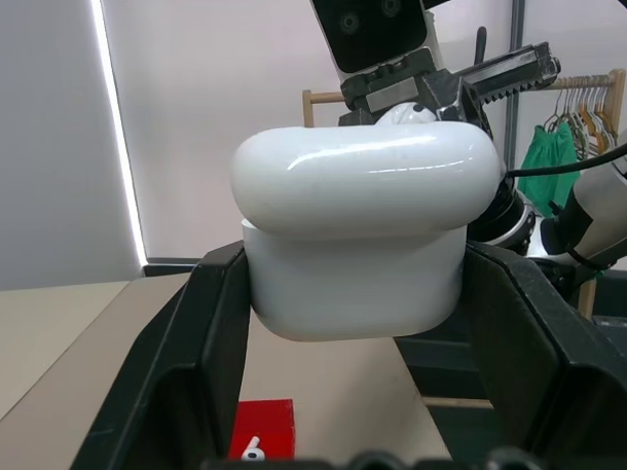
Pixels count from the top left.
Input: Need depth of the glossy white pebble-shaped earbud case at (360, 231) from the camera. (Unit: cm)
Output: The depth is 7.9 centimeters.
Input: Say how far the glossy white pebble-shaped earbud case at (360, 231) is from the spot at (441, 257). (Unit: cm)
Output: Looks like 2.1 centimeters.
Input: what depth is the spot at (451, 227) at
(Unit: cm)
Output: Maybe 8.0 centimeters.
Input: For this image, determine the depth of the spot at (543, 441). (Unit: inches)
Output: 2.6 inches, roughly.
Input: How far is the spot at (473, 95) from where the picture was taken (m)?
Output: Roughly 0.159 meters.
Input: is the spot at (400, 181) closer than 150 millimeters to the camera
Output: Yes.
